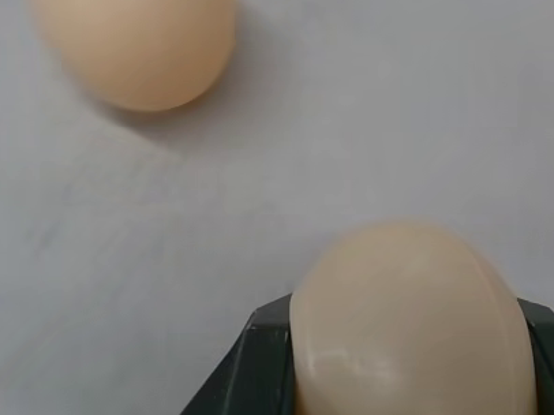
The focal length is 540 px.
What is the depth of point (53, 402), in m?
0.10
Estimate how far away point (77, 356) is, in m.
0.10
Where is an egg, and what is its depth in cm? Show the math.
Pixel: (416, 403)
Edges: (296, 393), (534, 384)
Apparent span = √((534 − 296)² + (393 − 384)²) = 238 px
Real span ≈ 3.1 cm
Distance = focal length × real span ÷ apparent span = 540 × 3.1 ÷ 238 = 7.0 cm
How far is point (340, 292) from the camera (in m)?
0.07
